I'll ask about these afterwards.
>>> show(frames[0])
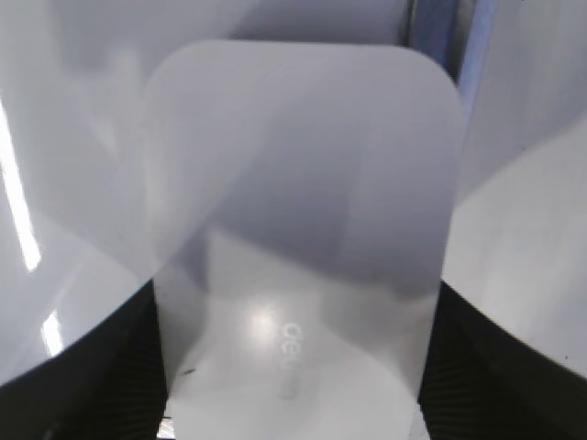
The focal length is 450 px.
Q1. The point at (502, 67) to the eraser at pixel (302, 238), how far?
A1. 7.6 centimeters

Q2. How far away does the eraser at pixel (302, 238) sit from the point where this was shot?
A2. 9.1 centimeters

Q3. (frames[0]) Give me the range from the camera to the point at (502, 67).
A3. 12.1 centimeters

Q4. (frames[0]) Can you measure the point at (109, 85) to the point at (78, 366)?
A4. 8.0 centimeters

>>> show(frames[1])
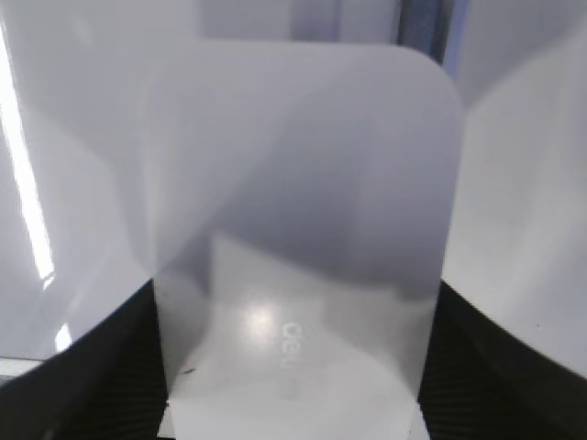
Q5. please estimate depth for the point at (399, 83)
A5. 8.1 centimeters

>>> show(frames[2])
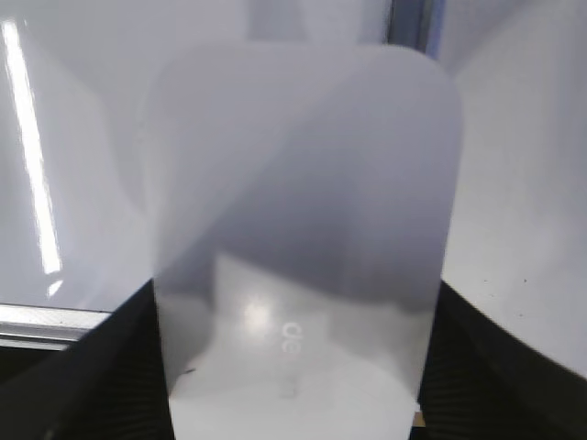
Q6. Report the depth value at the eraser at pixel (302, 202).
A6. 8.8 centimeters

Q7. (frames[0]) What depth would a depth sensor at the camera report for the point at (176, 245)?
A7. 9.2 centimeters

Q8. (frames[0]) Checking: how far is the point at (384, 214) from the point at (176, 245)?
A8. 4.2 centimeters

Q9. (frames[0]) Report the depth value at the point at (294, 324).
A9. 9.8 centimeters

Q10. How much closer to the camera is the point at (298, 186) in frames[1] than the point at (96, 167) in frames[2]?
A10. 11.6 centimeters

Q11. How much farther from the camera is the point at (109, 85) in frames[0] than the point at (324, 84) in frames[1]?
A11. 4.5 centimeters

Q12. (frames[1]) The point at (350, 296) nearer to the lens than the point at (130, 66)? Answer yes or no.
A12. yes

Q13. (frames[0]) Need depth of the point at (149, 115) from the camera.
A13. 8.3 centimeters

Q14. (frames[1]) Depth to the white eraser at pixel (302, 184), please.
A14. 8.6 centimeters

